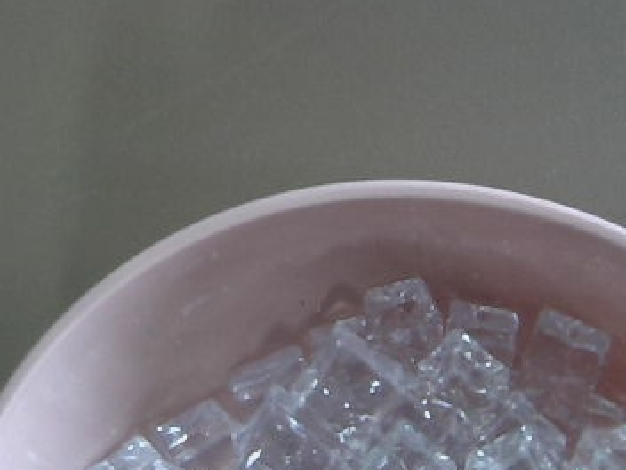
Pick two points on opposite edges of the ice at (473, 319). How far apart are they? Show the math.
Physical span ≈ 1.9 cm
Edges: (451, 308), (514, 340)
Apparent span = sqrt((514 - 451)^2 + (340 - 308)^2) = 71 px
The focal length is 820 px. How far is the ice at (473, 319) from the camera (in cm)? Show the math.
Depth = focal length * physical span / apparent span = 820 * 1.9 / 71 = 21.9 cm
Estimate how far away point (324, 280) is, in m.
0.24
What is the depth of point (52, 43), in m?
0.28
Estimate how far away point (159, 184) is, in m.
0.27
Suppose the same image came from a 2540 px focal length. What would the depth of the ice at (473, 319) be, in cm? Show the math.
Depth = focal length * physical span / apparent span = 2540 * 1.9 / 71 = 68.0 cm
